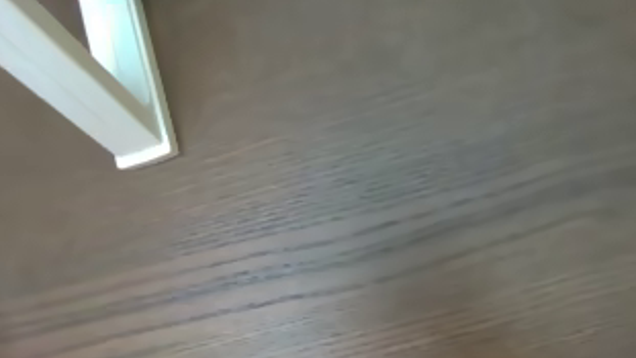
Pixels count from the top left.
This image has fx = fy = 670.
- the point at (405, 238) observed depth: 27.2 cm
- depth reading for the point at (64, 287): 29.5 cm
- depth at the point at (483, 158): 27.1 cm
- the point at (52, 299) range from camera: 29.5 cm
